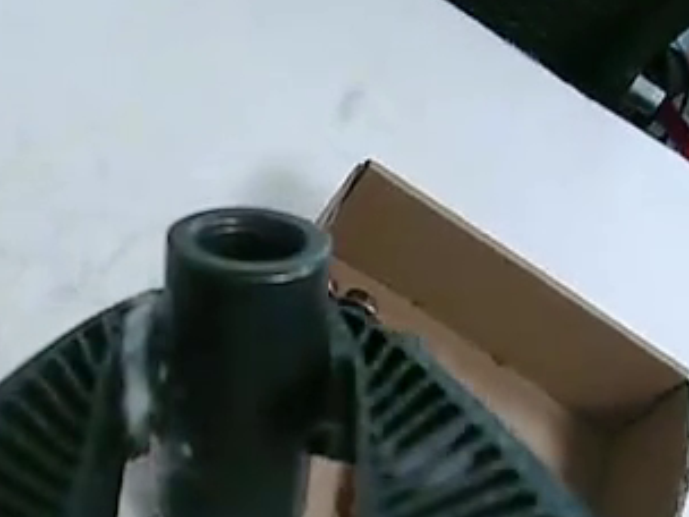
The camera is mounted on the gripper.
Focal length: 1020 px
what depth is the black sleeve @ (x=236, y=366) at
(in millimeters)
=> 121 millimeters
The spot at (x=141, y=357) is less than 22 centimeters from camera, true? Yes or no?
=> yes
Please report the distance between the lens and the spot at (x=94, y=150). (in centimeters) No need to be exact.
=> 40 centimeters
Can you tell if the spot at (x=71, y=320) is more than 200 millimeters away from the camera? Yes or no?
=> yes
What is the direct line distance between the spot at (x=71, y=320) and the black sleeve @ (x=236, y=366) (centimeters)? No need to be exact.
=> 25 centimeters
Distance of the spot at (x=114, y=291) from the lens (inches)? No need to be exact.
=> 15 inches
